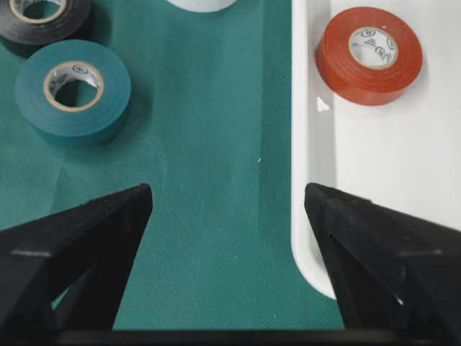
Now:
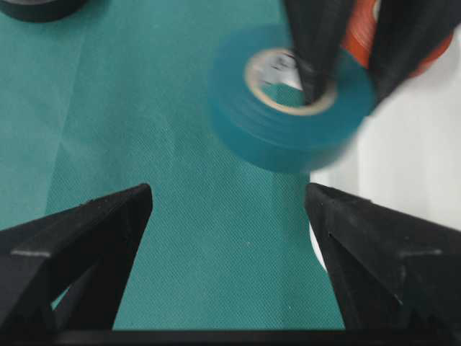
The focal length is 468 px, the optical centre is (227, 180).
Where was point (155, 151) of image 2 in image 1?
[150, 172]
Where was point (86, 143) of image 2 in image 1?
[86, 165]
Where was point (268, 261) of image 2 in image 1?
[254, 273]
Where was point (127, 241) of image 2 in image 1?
on the gripper
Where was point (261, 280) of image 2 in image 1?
[248, 291]
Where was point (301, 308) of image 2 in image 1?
[285, 316]
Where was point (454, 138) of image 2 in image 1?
[424, 158]
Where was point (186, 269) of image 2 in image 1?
[179, 280]
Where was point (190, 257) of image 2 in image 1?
[182, 270]
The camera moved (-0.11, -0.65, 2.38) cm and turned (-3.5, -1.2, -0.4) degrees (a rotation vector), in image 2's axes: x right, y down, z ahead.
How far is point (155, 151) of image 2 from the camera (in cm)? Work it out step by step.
Same point in image 1: (150, 172)
Lens distortion: small
Without the rotation = (150, 172) rotated by (3.5, 1.2, 0.4) degrees = (160, 143)
Disparity in y = 143 - 151 = -8 px, too small to triangulate
Depth by eye ≈ 28.3 cm
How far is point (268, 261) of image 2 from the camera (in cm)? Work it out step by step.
Same point in image 1: (254, 273)
Lens distortion: small
Without the rotation = (254, 273) rotated by (3.5, 1.2, 0.4) degrees = (263, 244)
Disparity in y = 244 - 261 = -17 px
Pixels from centre = 244 - 180 = 64 px
Depth = (focal length · move down - pixels from centre · move ahead) / disparity = (468 · (-0.65) - 64 · 2.38) / (-17) = (-304.2 - 152.32) / (-17) = -456.52 / (-17) = 26.9 cm
